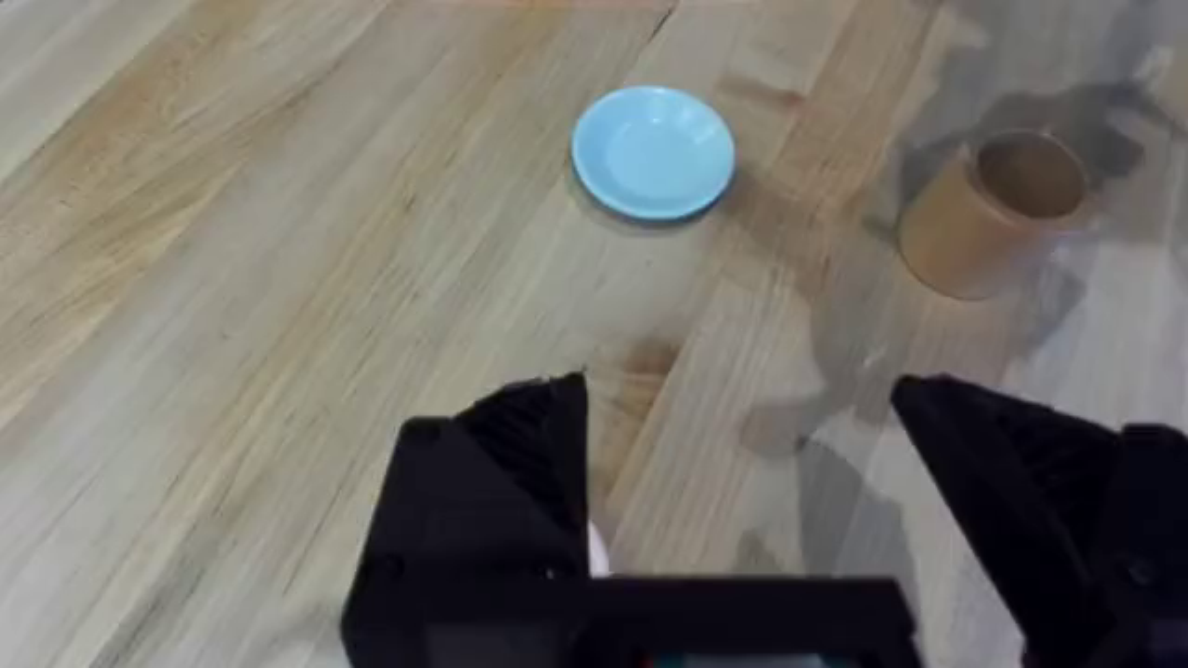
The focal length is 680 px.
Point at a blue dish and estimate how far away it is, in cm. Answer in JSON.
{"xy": [654, 141], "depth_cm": 34.0}
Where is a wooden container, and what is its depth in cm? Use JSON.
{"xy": [992, 214], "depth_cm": 26.9}
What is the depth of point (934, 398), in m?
0.157
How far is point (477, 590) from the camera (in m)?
0.098
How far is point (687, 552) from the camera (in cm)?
26.6
